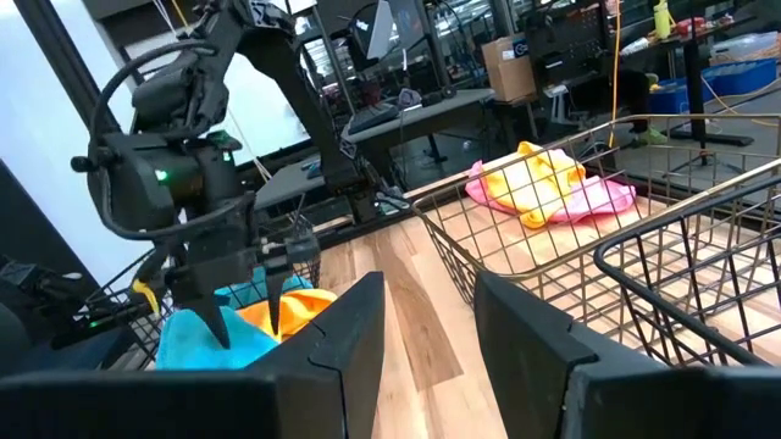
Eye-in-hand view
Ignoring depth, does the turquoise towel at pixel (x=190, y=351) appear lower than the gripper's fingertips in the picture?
Yes.
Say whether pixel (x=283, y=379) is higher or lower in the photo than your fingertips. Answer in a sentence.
Pixel (x=283, y=379) is lower in the photo.
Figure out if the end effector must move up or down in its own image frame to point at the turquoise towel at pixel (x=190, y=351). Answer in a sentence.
Going by the hand-eye camera, the hand must shift toward the turquoise towel at pixel (x=190, y=351) down.
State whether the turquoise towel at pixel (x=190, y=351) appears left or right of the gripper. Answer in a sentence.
To center on the turquoise towel at pixel (x=190, y=351), the arm must translate left.
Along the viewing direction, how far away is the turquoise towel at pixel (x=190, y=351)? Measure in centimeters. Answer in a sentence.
The range from the camera to the turquoise towel at pixel (x=190, y=351) is 38.9 centimeters.
